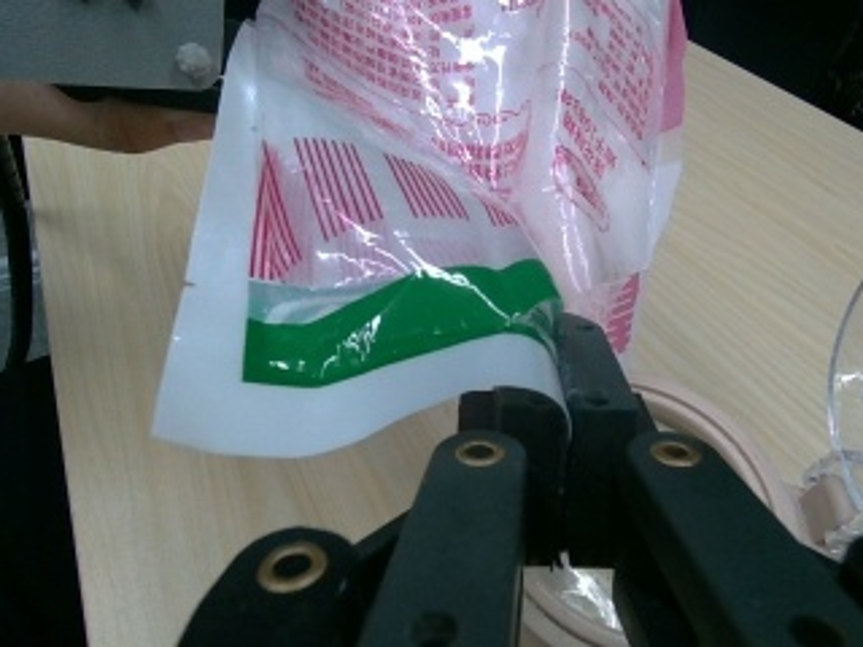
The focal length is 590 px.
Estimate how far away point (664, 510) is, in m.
0.063
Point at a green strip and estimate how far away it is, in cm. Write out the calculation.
Location: (449, 305)
Opposite edges: (391, 283), (405, 357)
Apparent size = sqrt((405 - 391)**2 + (357 - 283)**2) = 75 px
Real size ~ 1.4 cm
Distance = focal length * real size / apparent size = 590 * 1.4 / 75 = 11.0 cm
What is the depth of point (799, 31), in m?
1.378
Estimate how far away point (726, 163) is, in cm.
44.4
